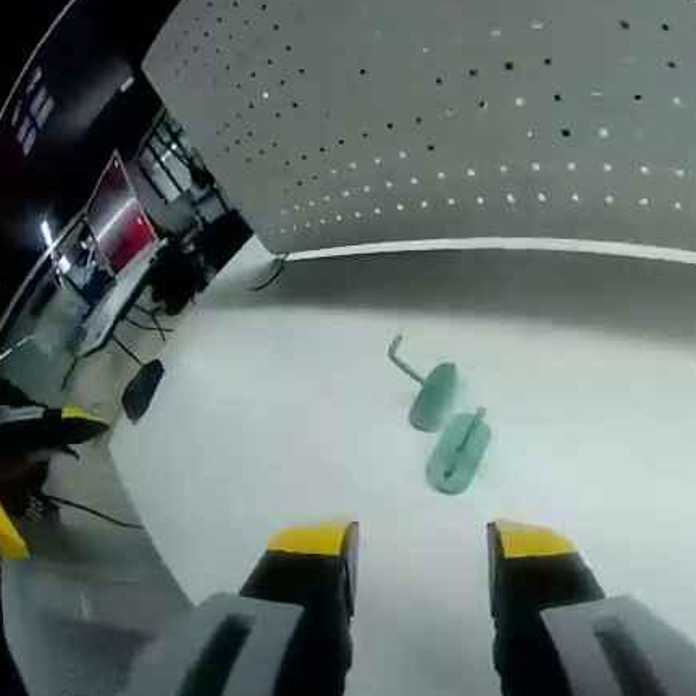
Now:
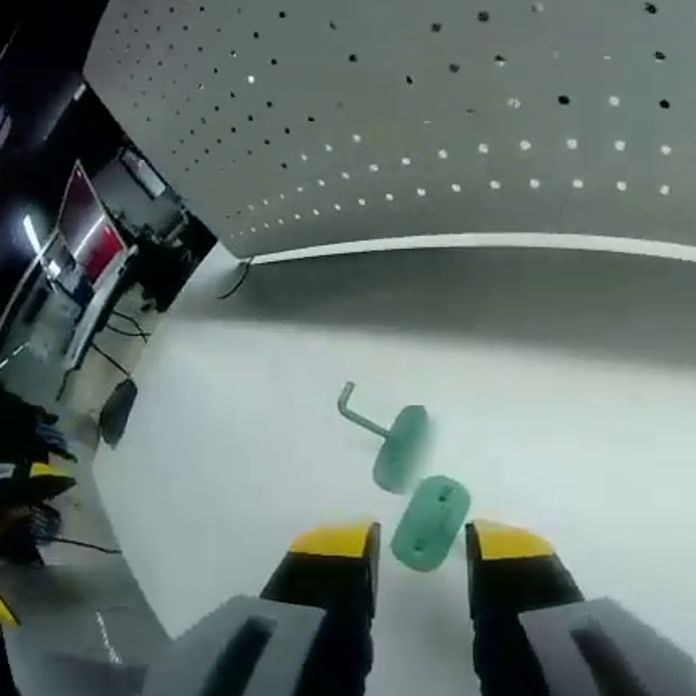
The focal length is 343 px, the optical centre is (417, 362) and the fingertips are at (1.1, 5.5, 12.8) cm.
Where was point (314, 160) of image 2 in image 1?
[358, 169]
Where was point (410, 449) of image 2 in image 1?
[444, 396]
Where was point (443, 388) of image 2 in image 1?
[472, 357]
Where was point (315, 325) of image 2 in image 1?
[351, 308]
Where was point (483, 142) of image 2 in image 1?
[504, 164]
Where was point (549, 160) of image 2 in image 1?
[556, 178]
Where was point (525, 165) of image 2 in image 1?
[536, 182]
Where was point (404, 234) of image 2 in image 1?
[431, 238]
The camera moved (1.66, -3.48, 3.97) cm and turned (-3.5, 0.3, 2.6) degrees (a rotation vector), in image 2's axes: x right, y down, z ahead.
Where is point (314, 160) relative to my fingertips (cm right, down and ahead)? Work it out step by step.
Match in image 1: (358, 169)
Lens distortion: too large to triangulate
Estimated depth ≈ 20.9 cm
Right of the camera ≈ -7.5 cm
Down from the camera ≈ -14.7 cm
Offset = (right, down, depth) − fingertips = (-7.5, -14.7, 20.9) − (1.1, 5.5, 12.8) = (-8.6, -20.2, 8.1) cm
Between the fingers? no
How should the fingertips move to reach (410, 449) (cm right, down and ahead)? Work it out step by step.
Match in image 1: (444, 396)
Lens distortion: small
Corrected for the turn = (444, 396) rotated by (3.5, -0.3, -2.6) degrees = (443, 374)
Shift in y = 374 − 449 = -75 px
Pixels from centre = 374 − 362 = 12 px
Depth = (focal length × move down − pixels from centre × move ahead) / shift = (343 × (-3.48) − 12 × 3.97) / (-75) = (-1193.64 − 47.64) / (-75) = -1241.28 / (-75) = 16.6 cm
Right of the camera = (x − centre x) × depth / focal length = (410 − 417) × 16.6 / 343 = -0.3 cm
Down from the camera = (y − centre y) × depth / focal length = (449 − 362) × 16.6 / 343 = 4.2 cm
Offset = (right, down, depth) − fingertips = (-0.3, 4.2, 16.6) − (1.1, 5.5, 12.8) = (-1.4, -1.3, 3.8) cm
Between the fingers? no
